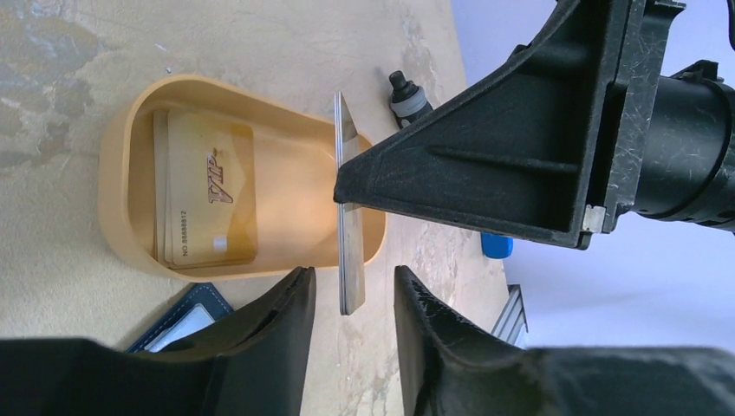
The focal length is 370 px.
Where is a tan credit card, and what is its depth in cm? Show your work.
Location: (210, 142)
Opposite edges: (211, 117), (211, 262)
Apparent span = 262 - 117 = 145 px
Real span ≈ 8.6 cm
Distance from the camera = focal length × real span / apparent span = 370 × 8.6 / 145 = 21.9 cm
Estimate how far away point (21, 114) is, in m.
0.161
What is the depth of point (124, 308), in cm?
18.7
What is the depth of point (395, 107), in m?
0.381
